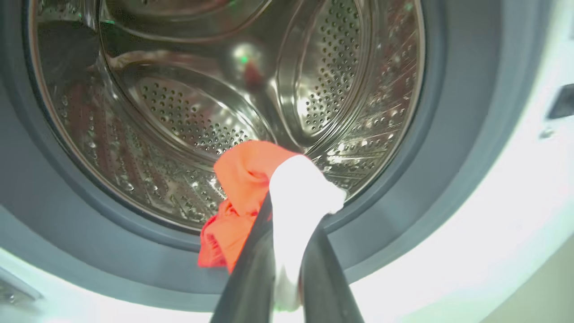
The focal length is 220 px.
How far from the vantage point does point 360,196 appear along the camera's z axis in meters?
0.247

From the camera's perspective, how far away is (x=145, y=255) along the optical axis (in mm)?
204

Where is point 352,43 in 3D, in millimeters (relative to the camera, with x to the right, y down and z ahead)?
(115, -235, 390)

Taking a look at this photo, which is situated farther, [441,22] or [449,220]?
[449,220]

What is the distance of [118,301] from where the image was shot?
195 mm

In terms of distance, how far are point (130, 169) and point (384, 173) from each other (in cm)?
41.9

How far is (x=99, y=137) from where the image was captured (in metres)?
0.345

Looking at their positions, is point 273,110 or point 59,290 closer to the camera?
point 59,290

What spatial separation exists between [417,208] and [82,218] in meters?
0.277

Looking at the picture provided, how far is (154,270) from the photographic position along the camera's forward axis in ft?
0.649

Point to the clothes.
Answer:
[244, 175]

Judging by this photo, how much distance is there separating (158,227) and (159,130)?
1.118 feet

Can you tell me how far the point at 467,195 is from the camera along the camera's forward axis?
17.7 cm

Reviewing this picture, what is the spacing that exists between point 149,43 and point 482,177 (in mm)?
536

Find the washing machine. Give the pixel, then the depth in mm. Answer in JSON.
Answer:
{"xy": [448, 269], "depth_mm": 233}

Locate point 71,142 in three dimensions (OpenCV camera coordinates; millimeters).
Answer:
(-192, -28, 184)

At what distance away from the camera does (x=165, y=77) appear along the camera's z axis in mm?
443

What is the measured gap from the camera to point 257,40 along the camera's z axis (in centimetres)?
41.0
